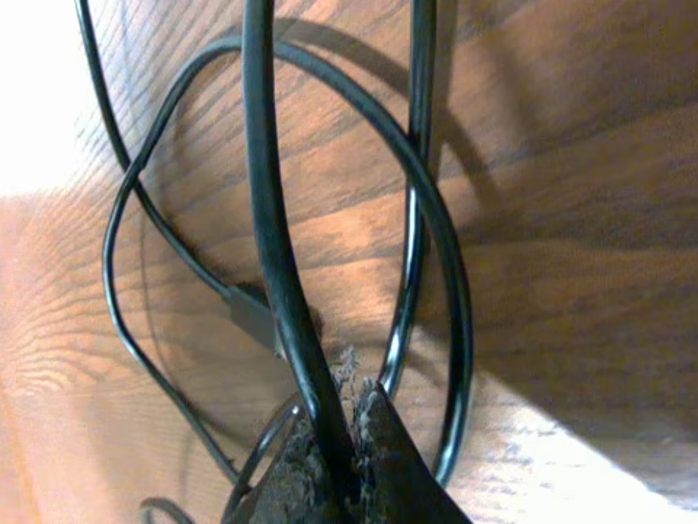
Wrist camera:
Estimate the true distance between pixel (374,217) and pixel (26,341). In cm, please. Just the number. 52.3
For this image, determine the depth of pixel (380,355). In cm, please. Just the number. 12.3
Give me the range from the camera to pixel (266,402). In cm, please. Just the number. 16.8
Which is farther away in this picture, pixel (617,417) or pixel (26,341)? pixel (26,341)
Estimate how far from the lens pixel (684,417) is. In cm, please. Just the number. 7.7
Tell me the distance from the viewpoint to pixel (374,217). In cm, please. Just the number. 11.6
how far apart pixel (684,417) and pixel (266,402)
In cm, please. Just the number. 12.6
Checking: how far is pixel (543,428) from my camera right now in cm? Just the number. 9.5
